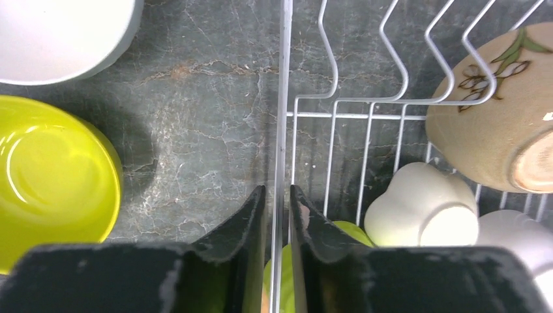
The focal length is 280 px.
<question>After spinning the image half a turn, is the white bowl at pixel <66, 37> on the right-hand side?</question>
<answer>yes</answer>
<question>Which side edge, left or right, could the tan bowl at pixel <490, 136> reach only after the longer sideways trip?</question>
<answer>left</answer>
